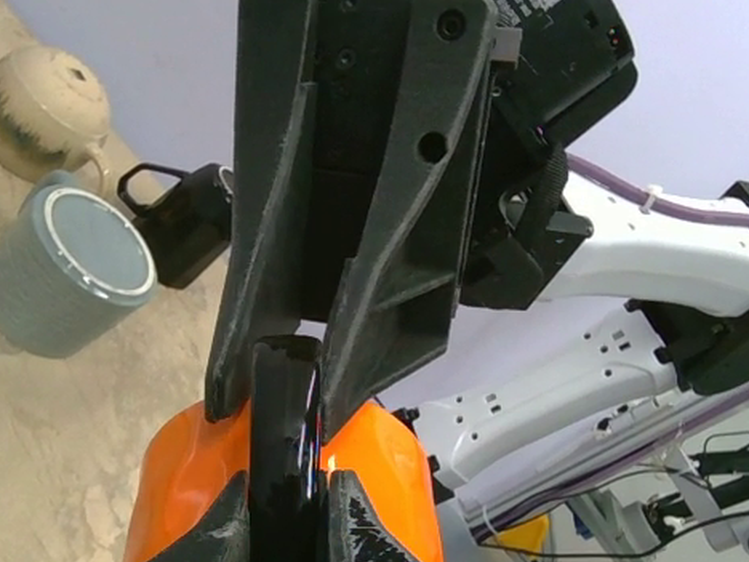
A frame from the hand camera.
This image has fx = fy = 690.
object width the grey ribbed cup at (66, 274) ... 9.2 centimetres.
